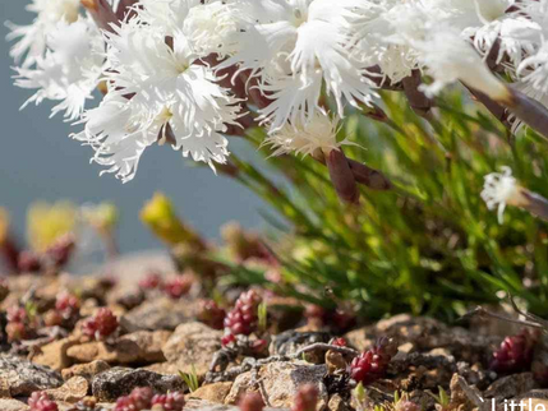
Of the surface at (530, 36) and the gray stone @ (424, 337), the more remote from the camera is the gray stone @ (424, 337).
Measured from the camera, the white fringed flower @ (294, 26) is 18 centimeters away.
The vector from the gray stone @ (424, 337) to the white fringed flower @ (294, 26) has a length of 6 centimeters.
